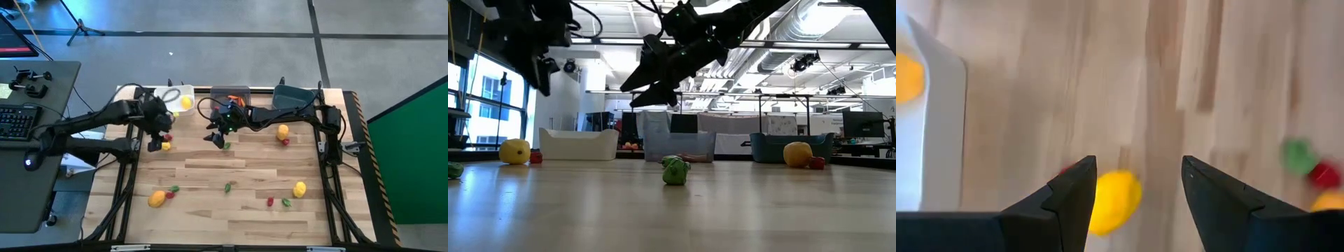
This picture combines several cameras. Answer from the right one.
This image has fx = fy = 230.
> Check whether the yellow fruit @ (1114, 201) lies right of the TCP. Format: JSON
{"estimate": false}
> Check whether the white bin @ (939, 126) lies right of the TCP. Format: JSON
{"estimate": false}
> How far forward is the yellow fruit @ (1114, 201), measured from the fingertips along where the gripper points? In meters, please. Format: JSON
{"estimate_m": 0.067}
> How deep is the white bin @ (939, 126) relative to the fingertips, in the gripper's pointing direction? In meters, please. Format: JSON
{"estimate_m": 0.086}
